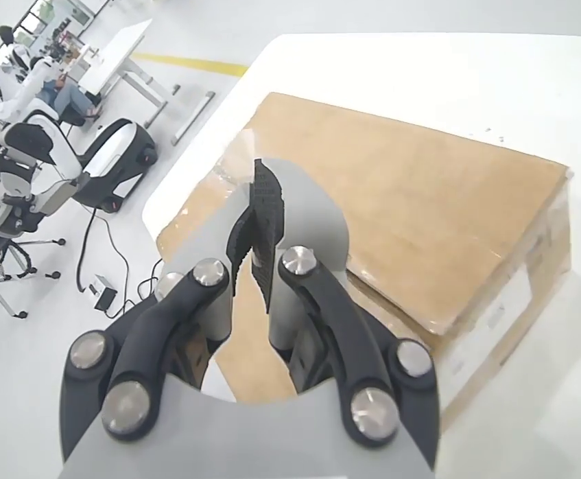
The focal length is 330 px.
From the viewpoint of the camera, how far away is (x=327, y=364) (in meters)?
0.078

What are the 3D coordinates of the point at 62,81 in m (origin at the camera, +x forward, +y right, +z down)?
(3.127, -2.497, -1.694)

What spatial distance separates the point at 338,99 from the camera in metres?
0.547

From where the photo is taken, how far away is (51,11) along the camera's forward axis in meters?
4.564

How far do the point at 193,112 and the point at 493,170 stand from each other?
2270mm

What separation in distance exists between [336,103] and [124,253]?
6.495ft

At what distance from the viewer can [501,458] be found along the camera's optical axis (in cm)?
27.3

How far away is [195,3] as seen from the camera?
11.541ft

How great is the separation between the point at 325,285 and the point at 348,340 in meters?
0.015

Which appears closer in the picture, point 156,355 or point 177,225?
point 156,355

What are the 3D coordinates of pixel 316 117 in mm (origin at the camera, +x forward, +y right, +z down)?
(319, 25, -121)

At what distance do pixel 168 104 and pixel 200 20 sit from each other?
4.244ft

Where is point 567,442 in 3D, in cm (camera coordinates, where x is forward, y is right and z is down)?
(25.7, 19.9, 14.7)

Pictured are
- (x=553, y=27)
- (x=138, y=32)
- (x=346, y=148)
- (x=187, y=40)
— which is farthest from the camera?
(x=187, y=40)

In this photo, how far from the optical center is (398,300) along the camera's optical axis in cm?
20.6

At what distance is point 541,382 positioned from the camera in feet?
0.918

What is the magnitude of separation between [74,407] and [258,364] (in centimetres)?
20.2

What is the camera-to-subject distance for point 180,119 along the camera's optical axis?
229.6cm

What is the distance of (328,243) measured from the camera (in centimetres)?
10.1

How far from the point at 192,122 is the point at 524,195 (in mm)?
2283

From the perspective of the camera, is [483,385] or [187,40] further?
[187,40]

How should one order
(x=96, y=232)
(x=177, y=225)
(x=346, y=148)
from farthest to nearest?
(x=96, y=232)
(x=177, y=225)
(x=346, y=148)

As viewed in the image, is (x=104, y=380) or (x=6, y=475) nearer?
(x=104, y=380)
